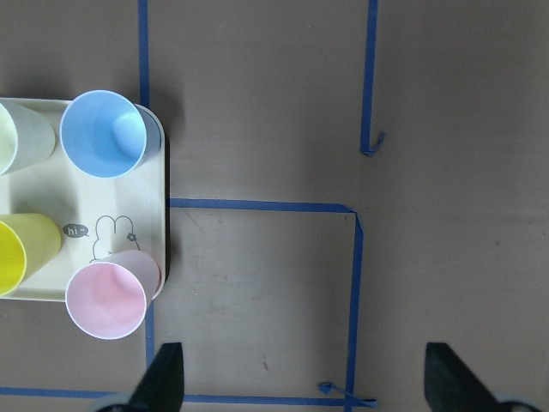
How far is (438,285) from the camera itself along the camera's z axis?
18.26 inches

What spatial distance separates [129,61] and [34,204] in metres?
0.19

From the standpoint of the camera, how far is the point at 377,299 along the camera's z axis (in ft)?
1.53

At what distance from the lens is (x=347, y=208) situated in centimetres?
44.8

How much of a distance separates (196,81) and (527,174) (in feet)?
1.24

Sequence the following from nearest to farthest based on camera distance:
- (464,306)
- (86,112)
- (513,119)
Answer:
(86,112)
(513,119)
(464,306)

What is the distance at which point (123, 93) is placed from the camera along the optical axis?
0.43 meters

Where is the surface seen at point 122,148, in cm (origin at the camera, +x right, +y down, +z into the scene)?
(-16.8, -6.4, 43.2)

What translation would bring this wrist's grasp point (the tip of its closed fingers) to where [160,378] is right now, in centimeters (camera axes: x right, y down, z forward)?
(-4.7, -0.6, -4.1)

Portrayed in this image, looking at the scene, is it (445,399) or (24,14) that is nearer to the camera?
(445,399)

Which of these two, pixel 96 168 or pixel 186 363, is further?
pixel 186 363

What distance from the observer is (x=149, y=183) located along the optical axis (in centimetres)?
43.9

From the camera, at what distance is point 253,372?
47.9 cm

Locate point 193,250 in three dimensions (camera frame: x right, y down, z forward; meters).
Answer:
(-0.095, 0.048, 0.454)

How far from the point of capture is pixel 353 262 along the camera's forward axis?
45.8cm

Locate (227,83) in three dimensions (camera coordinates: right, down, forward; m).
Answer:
(-0.052, -0.132, 0.424)

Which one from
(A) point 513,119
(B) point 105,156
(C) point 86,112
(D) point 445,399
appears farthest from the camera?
(A) point 513,119

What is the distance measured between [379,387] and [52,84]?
0.51 meters

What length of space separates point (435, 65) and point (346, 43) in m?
0.10

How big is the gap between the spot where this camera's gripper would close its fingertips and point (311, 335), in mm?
327

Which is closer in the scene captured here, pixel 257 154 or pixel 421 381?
pixel 257 154

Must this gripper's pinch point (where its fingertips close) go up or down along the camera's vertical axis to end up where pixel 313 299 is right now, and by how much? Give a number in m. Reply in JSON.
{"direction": "down", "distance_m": 0.049}

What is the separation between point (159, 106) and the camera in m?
0.43

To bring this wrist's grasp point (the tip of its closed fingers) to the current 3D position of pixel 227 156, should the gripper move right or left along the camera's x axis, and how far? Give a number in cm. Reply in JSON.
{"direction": "left", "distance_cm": 6.6}

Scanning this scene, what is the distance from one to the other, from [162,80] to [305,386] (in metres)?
0.39

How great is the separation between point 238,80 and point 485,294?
1.228 ft

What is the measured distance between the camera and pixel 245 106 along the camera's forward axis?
42.8 centimetres
